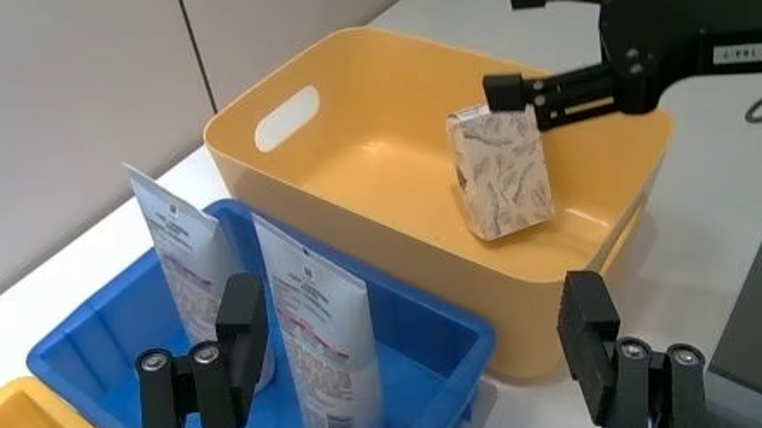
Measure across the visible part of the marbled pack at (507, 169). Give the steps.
Physical size ~ 6.8 cm
Edge pixels: (457, 179), (545, 162)
Size in the image = sqrt((545 - 457)**2 + (179 - 162)**2) = 90 px
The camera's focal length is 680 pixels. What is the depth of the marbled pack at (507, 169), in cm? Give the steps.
Depth = focal length * physical size / size in the image = 680 * 6.8 / 90 = 51.4 cm
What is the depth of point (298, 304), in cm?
34.1
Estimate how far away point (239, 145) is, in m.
0.55
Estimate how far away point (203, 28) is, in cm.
65.3
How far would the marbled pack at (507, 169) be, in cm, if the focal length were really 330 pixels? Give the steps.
Depth = focal length * physical size / size in the image = 330 * 6.8 / 90 = 24.9 cm
